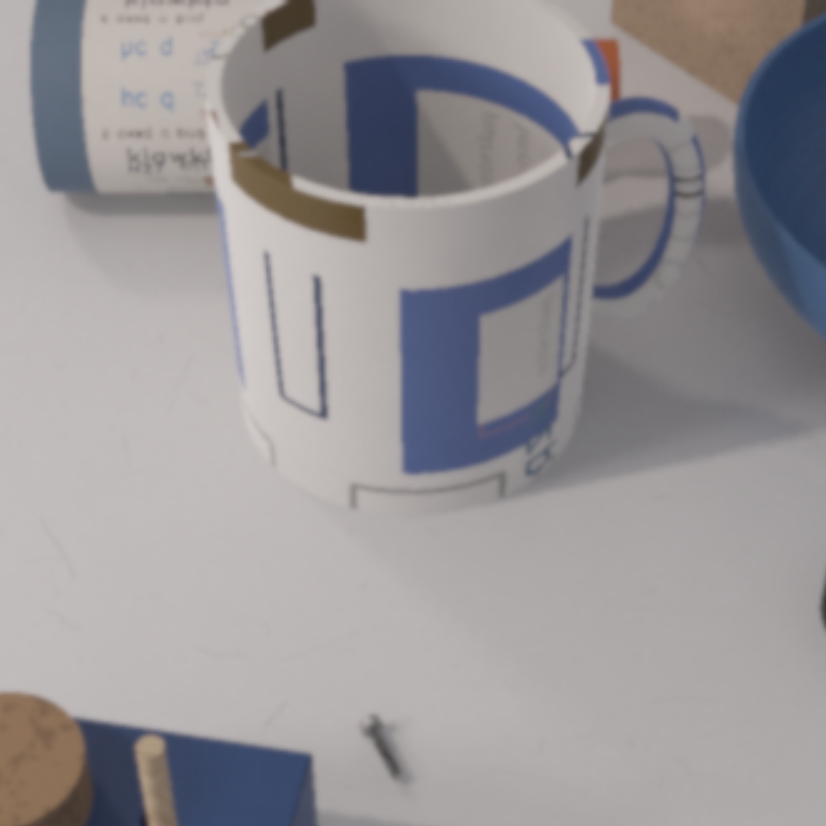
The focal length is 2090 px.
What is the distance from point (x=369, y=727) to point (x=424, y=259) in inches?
4.4
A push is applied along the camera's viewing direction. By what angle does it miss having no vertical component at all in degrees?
45
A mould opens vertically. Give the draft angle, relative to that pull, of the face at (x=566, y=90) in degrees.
1
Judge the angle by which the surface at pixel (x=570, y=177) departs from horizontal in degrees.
90
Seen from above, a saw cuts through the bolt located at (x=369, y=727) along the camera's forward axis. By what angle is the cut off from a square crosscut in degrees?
66
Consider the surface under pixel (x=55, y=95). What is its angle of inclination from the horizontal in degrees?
56
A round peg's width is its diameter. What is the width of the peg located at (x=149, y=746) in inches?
0.2
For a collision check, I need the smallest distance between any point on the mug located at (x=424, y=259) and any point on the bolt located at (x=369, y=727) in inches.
2.7
